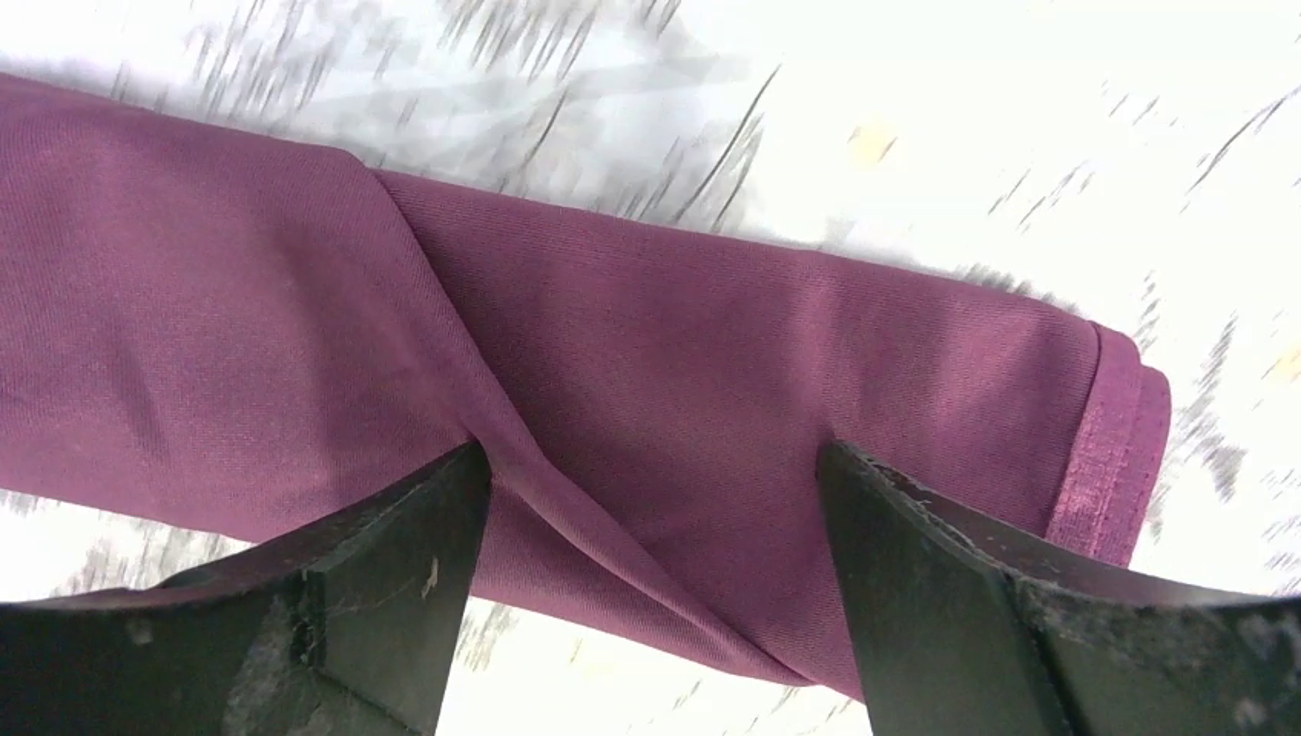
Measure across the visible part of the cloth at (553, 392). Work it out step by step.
True size ≈ 9.0 cm
Edge pixels: (508, 601), (592, 213)
Apparent size = √((592 - 508)² + (601 - 213)²) = 397 px
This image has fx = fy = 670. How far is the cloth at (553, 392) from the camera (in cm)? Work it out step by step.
Distance = focal length · true size / apparent size = 670 · 9.0 / 397 = 15.2 cm
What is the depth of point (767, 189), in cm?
14.0
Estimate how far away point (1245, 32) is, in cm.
13.2
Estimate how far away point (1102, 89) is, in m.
0.14
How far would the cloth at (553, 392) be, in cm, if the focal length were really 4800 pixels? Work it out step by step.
Distance = focal length · true size / apparent size = 4800 · 9.0 / 397 = 108.8 cm
